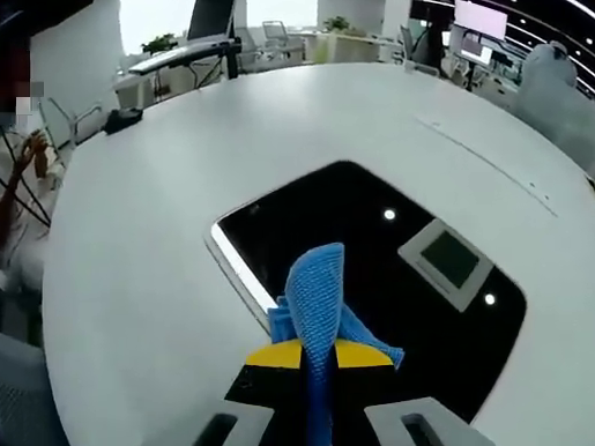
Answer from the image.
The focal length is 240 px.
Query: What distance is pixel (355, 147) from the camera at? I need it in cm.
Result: approximately 28.1 cm
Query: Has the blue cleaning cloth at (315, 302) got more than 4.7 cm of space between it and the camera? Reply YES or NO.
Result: YES
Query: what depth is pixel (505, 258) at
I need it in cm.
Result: approximately 16.3 cm
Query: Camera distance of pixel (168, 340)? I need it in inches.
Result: approximately 5.0 in
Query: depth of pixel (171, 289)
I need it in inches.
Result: approximately 6.1 in
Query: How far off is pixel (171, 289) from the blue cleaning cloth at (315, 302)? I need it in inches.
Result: approximately 4.3 in
